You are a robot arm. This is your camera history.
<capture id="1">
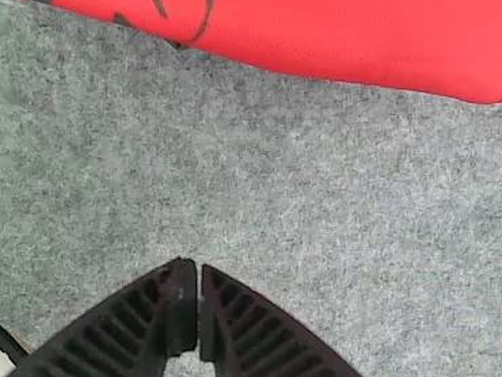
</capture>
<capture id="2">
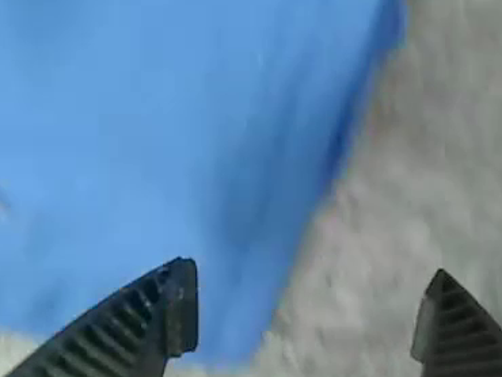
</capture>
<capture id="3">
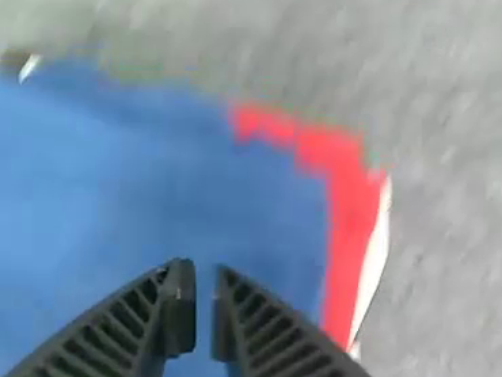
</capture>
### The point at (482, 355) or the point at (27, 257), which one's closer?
the point at (27, 257)

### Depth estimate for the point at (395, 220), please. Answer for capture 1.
28.0 cm

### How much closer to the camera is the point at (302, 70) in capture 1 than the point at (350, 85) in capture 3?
14.1 cm

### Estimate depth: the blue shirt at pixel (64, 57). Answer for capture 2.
16.0 cm

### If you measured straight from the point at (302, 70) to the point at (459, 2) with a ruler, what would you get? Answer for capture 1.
4.6 cm

